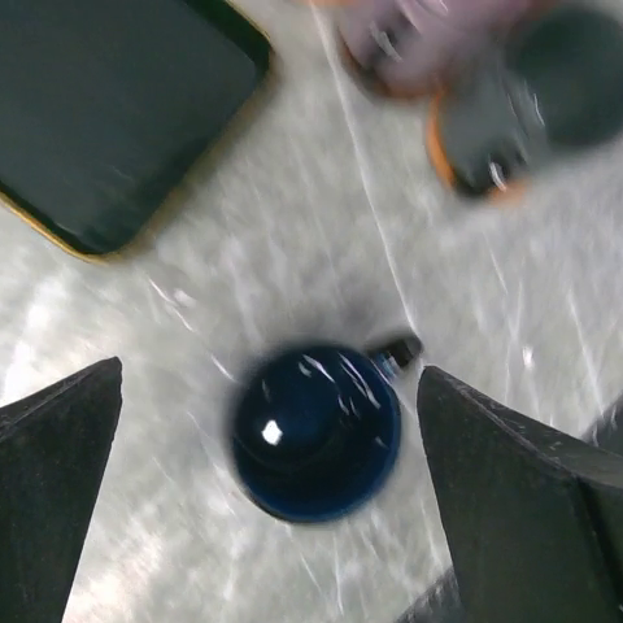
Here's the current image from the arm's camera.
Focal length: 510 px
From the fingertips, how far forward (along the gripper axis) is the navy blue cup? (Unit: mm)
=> 65mm
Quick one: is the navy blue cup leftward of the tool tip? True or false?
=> False
